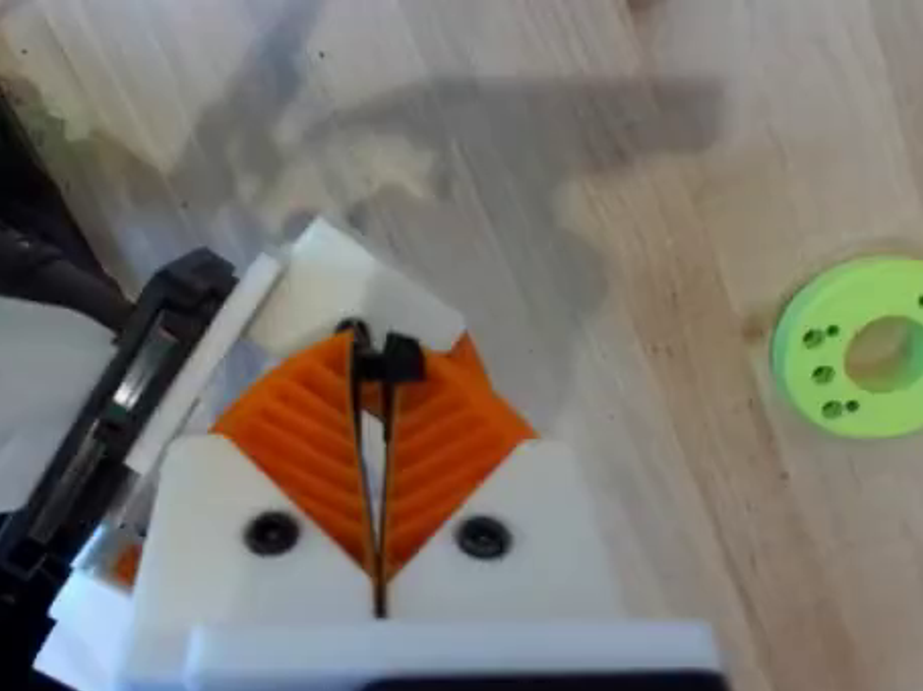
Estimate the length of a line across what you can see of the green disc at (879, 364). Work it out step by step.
Physical size ≈ 8.5 cm
Endpoints: (879, 257), (879, 435)
Size in the image = 435 - 257 = 178 px
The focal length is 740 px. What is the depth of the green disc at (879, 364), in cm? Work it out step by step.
Depth = focal length · physical size / size in the image = 740 · 8.5 / 178 = 35.3 cm
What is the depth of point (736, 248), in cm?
35.5
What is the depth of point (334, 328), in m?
0.20
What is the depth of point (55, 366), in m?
0.18
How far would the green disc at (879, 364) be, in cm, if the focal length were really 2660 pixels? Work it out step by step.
Depth = focal length · physical size / size in the image = 2660 · 8.5 / 178 = 127.0 cm
